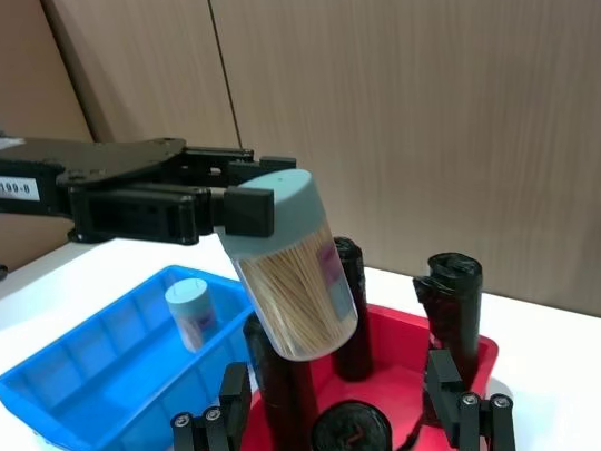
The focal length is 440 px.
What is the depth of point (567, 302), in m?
0.541
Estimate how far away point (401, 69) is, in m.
0.508
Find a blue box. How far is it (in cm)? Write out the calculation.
Position in the image: (101, 393)
Opposite edges: (54, 444), (215, 276)
Apparent span = √((215 - 54)² + (444 - 276)²) = 233 px
Actual span ≈ 24.6 cm
Depth = focal length · actual span / apparent span = 440 · 24.6 / 233 = 46.5 cm
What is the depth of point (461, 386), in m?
0.145
